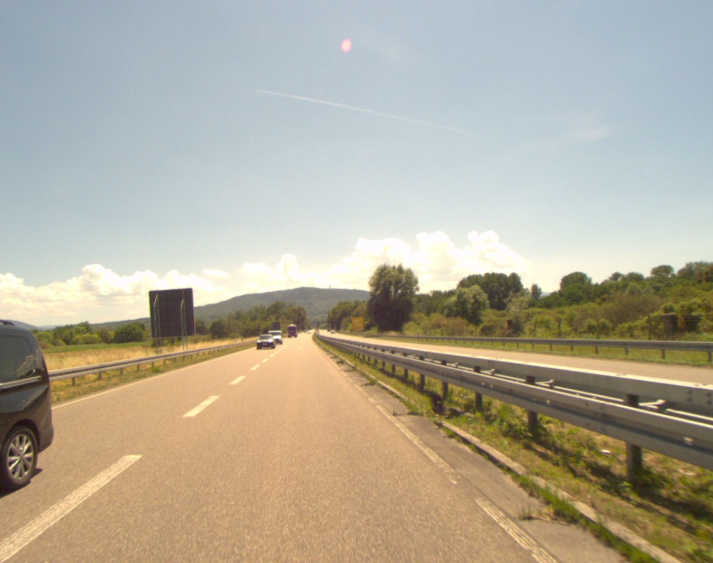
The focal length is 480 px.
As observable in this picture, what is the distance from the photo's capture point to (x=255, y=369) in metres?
21.5

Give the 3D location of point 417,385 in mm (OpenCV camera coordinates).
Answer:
(1567, 2859, 13147)

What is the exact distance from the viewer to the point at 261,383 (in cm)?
1570

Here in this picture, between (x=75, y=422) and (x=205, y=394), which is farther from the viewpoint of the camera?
(x=205, y=394)

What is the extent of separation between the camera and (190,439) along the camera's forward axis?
7.30 metres

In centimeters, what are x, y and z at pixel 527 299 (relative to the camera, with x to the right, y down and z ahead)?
(1918, 237, 5843)

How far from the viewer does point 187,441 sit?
23.6ft

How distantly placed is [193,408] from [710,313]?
34.9 meters

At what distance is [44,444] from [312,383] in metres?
10.1

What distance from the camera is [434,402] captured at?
1042 cm

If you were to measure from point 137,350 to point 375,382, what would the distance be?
18.0 m

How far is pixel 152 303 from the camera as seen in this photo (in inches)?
1346

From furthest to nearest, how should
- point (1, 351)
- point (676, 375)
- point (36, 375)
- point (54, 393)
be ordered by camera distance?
point (676, 375) → point (54, 393) → point (36, 375) → point (1, 351)

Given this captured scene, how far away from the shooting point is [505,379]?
7156mm

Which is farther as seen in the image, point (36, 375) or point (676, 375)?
point (676, 375)

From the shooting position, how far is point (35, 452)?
481 cm

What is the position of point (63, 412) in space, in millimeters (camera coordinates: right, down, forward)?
(-6895, 3014, 10221)

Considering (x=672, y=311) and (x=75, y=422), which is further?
(x=672, y=311)

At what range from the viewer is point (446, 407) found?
9391mm

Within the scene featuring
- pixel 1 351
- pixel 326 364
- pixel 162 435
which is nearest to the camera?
pixel 1 351

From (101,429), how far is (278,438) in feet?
12.1

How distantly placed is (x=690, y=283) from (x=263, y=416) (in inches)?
2194

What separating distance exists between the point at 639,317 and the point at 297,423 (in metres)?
44.1
